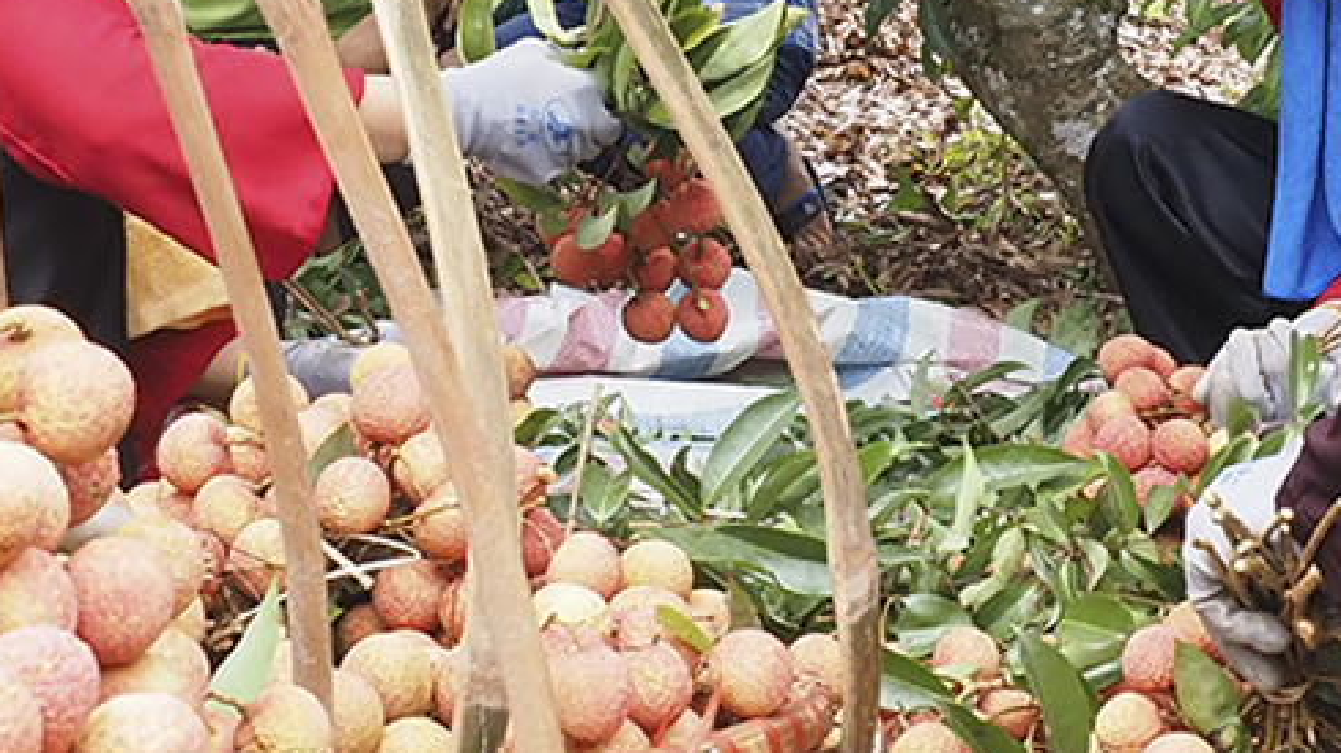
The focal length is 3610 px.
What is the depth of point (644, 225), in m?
2.856
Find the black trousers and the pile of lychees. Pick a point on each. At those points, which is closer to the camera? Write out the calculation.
Black trousers: at (1230, 171), depth ≈ 246.9 cm
Pile of lychees: at (414, 590), depth ≈ 175.7 cm
Depths: 175.7 < 246.9
Closer: pile of lychees
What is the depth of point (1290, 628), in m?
1.752
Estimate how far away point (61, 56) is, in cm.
206.8
